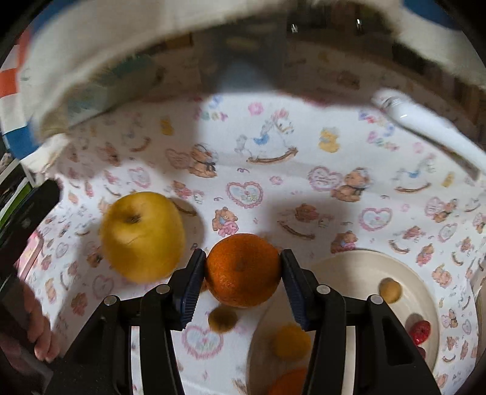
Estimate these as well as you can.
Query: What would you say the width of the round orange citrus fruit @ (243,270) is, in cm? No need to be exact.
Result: 4 cm
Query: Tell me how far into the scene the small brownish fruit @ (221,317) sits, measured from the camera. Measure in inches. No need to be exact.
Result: 5 in
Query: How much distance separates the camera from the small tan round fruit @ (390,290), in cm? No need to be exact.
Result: 13 cm
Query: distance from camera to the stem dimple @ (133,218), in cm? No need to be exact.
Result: 14 cm
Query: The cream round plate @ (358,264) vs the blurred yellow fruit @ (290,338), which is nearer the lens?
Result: The blurred yellow fruit
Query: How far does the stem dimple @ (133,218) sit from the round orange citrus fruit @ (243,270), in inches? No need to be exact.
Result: 4 in
